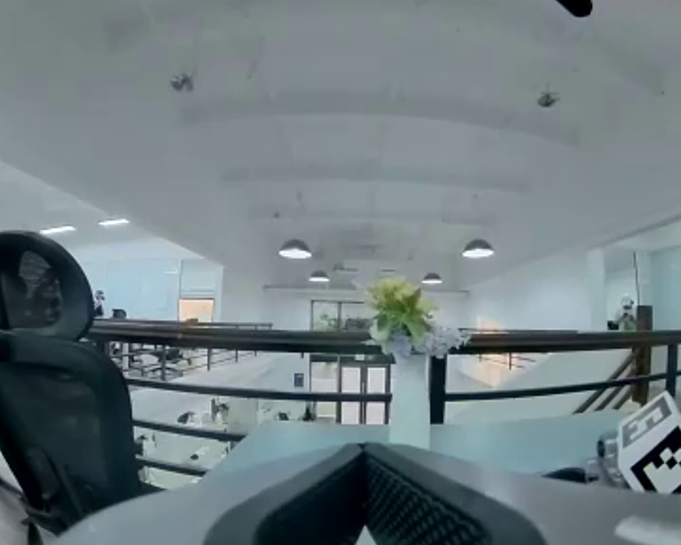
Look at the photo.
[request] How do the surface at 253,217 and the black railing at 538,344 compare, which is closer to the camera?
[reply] That's the black railing at 538,344.
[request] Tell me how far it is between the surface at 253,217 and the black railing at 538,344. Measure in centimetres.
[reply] Estimated: 552.4 cm.
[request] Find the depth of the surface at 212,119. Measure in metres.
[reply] 3.500 m, roughly.
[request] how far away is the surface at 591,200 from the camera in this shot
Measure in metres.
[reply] Somewhere near 3.405 m.
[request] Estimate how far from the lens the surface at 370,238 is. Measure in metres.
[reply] Looks like 6.374 m.
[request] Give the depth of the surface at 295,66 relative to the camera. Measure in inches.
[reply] That's 109.4 in.
